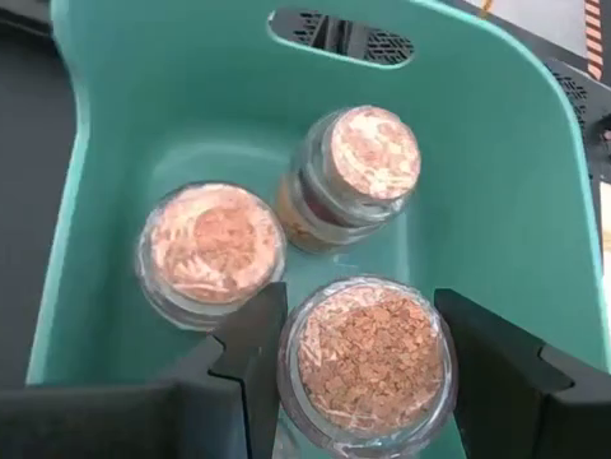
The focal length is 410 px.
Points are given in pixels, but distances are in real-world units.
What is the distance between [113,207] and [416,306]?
10.4cm

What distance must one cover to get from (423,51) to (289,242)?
0.275 ft

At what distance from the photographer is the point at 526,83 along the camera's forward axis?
0.135 meters

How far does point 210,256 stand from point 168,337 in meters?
0.063

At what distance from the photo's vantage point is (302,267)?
0.159 m

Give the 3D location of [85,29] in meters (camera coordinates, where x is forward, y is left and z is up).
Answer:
(0.097, 0.050, 0.045)

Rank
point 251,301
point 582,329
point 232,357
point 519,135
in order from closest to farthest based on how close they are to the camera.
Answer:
point 232,357, point 251,301, point 582,329, point 519,135

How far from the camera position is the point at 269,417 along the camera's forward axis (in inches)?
2.65

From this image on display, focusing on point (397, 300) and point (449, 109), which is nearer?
point (397, 300)

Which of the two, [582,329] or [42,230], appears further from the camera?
[42,230]

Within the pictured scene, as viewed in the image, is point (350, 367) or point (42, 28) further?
point (42, 28)

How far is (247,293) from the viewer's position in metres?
0.103

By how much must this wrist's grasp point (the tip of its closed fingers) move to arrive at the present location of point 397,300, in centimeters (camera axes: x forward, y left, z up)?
(-2.4, -0.2, 0.5)

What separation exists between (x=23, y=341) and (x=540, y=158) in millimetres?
181

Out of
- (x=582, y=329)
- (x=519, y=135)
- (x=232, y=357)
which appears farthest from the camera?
(x=519, y=135)

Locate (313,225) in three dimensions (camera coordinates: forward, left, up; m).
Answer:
(0.144, -0.003, 0.002)

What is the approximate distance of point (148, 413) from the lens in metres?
0.036

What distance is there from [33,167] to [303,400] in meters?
0.135

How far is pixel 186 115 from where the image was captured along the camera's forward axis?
6.27 inches

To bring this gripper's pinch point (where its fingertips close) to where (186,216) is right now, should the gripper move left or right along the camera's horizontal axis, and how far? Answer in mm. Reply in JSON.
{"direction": "left", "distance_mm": 47}

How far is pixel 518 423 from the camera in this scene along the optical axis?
2.56 inches

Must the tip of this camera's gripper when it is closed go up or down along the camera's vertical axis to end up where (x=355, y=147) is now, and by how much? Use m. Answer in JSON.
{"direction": "up", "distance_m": 0.044}

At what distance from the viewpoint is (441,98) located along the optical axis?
0.510ft

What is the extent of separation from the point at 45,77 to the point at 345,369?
0.159m

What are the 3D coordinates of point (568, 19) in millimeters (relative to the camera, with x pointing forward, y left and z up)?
(1600, -1060, 845)

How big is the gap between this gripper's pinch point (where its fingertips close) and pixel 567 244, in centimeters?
6.6

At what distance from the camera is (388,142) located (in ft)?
0.416
